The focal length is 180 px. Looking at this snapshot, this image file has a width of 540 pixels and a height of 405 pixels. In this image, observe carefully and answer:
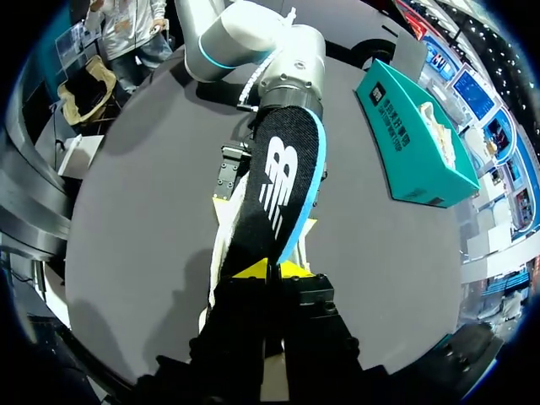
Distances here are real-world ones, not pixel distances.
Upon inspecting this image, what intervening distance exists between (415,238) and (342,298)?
0.214 metres

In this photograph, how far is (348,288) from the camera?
22.2 centimetres

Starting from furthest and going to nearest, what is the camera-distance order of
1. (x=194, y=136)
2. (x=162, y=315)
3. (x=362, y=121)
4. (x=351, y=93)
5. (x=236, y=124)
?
1. (x=351, y=93)
2. (x=362, y=121)
3. (x=236, y=124)
4. (x=194, y=136)
5. (x=162, y=315)

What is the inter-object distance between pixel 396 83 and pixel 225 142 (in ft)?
1.280

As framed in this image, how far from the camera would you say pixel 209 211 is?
9.16 inches

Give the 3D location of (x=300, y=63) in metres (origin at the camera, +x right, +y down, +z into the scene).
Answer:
(0.037, -0.180, 0.197)

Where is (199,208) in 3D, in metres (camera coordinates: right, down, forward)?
(-0.102, 0.020, 0.231)

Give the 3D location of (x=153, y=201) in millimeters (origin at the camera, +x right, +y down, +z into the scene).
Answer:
(-177, 10, 220)

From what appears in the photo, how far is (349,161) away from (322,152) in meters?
0.257

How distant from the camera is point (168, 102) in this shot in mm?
300

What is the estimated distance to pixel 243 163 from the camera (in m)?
0.211

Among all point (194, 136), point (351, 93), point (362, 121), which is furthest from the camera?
point (351, 93)

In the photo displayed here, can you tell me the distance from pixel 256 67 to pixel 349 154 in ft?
1.138

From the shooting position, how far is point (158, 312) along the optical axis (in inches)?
6.34

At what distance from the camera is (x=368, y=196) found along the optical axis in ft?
0.963

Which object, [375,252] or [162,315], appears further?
[375,252]

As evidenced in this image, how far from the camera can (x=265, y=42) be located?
0.628ft

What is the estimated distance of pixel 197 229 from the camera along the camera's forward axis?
220mm

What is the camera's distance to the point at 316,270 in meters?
0.226

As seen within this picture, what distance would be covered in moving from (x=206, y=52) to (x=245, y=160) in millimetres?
195

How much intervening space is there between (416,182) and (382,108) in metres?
0.204

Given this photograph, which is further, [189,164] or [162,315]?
[189,164]

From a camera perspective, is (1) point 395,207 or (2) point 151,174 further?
(1) point 395,207
